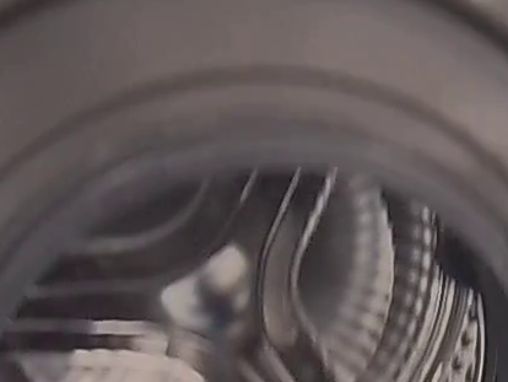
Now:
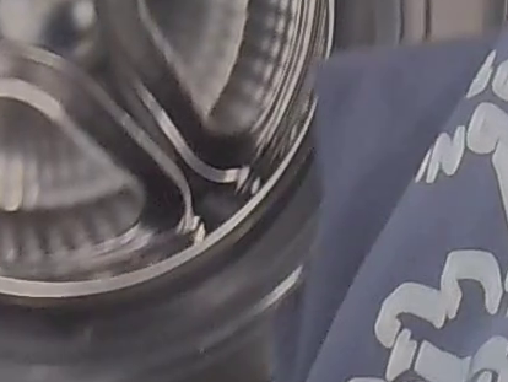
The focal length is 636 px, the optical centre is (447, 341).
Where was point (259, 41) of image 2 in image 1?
[394, 337]
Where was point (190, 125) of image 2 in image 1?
out of view
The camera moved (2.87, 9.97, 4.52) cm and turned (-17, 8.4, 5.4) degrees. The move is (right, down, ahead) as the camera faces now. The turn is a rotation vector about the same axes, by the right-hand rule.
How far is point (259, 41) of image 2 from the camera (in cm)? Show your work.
Same point in image 1: (394, 337)
Lens distortion: too large to triangulate
Depth ≈ 58.2 cm
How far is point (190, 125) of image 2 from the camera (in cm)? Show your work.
Same point in image 1: out of view, so can't triangulate
Depth ≈ 57.4 cm
